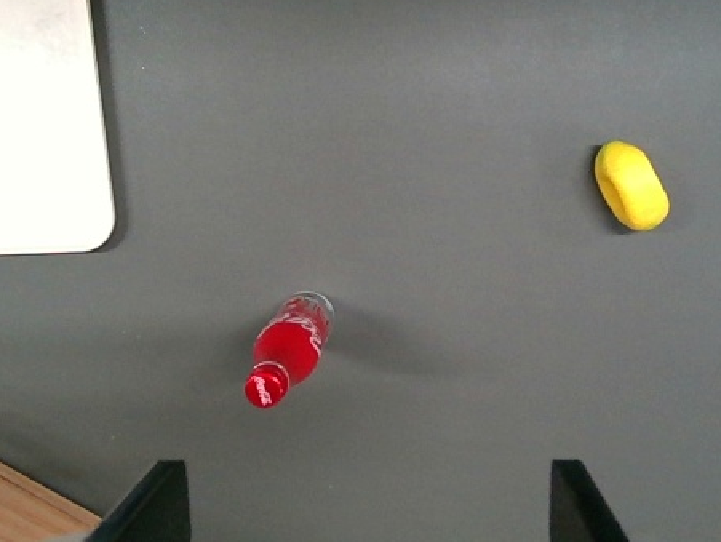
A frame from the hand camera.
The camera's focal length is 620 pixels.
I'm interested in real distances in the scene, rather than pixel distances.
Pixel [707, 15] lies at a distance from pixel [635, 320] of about 11.5 inches.
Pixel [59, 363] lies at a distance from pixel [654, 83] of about 25.2 inches.
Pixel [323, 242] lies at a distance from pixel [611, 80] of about 12.2 inches.
